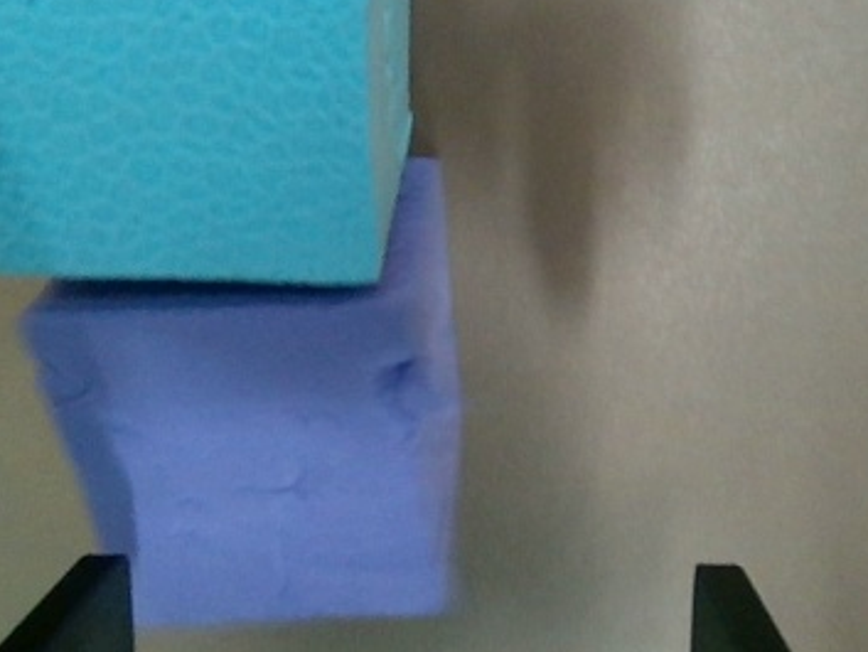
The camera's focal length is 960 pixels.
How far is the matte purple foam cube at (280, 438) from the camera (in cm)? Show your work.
Physical size ≈ 6.2 cm
Endpoints: (91, 507), (458, 374)
Size in the image = √((458 - 91)² + (507 - 374)²) = 390 px
Distance = focal length · physical size / size in the image = 960 · 6.2 / 390 = 15.3 cm
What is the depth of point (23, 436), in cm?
21.9
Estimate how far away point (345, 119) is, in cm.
12.3
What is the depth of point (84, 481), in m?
0.148
